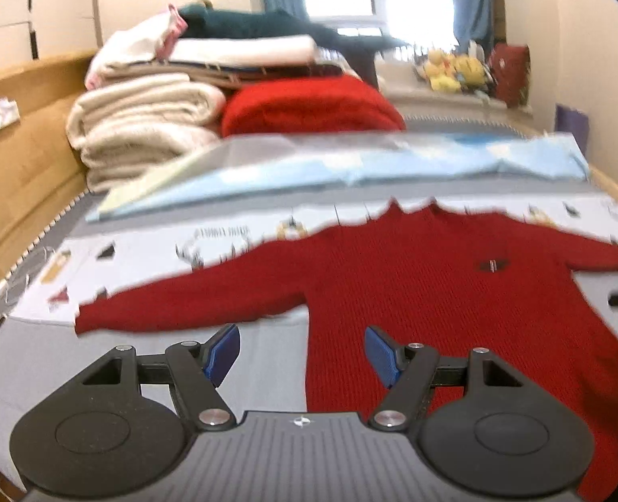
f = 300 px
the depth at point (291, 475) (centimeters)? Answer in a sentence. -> From where the picture was taken, point (291, 475) is about 4.3 cm away.
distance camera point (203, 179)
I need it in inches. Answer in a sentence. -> Point (203, 179) sits 31.5 in from the camera.
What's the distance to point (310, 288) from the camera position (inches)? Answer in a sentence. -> Seen from the camera, point (310, 288) lies at a depth of 17.7 in.
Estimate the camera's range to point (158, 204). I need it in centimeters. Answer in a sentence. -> Point (158, 204) appears at a camera distance of 74.7 cm.
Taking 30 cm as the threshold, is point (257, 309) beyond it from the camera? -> yep
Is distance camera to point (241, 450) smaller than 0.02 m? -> nope
